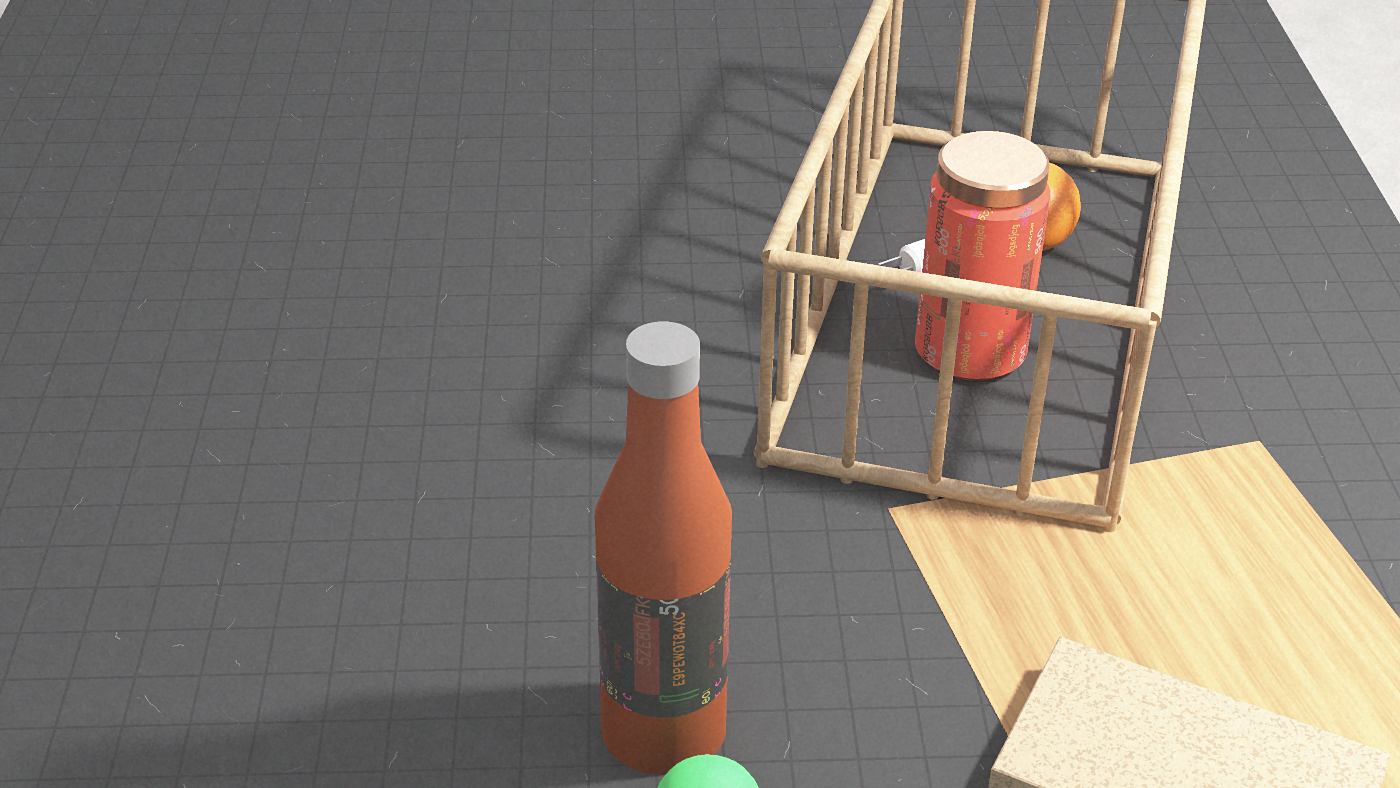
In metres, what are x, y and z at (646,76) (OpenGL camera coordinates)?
(-0.040, 0.236, -1.413)

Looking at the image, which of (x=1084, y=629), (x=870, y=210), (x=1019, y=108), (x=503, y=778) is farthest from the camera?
(x=1019, y=108)

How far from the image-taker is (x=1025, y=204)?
1.055 meters

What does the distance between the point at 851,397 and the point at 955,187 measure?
0.136 meters

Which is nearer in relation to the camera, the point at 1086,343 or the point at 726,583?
the point at 726,583

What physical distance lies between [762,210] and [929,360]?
0.200 meters

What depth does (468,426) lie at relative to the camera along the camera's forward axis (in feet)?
3.579

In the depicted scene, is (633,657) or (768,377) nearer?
(633,657)

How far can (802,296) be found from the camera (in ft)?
3.607

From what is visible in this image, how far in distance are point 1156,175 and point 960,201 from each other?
29.2 cm

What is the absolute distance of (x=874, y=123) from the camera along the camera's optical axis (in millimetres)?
1283

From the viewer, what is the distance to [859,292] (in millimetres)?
974

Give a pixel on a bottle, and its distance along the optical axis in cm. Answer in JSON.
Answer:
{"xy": [663, 566], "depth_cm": 80.8}

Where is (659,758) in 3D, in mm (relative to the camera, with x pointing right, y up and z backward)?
(-19, -170, -884)

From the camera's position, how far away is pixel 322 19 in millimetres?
1478

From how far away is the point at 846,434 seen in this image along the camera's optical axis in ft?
3.391

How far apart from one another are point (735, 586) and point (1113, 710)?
0.207m

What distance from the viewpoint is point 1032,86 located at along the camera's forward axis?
50.62 inches
